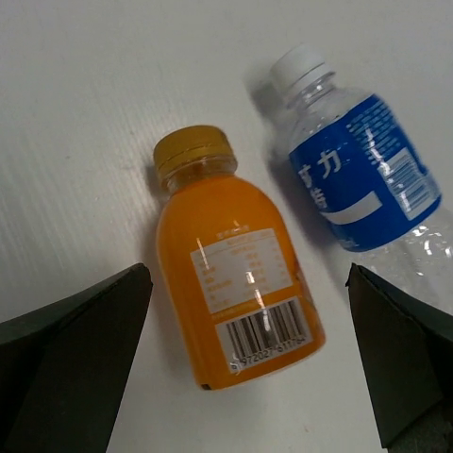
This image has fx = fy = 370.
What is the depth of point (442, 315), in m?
0.093
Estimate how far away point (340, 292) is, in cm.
24.2
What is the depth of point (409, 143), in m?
0.193
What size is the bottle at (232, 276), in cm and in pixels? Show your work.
Real size ≈ 11.4 cm
Endpoints: (183, 128), (265, 373)
Apparent size = √((265 - 183)² + (373 - 128)²) = 258 px
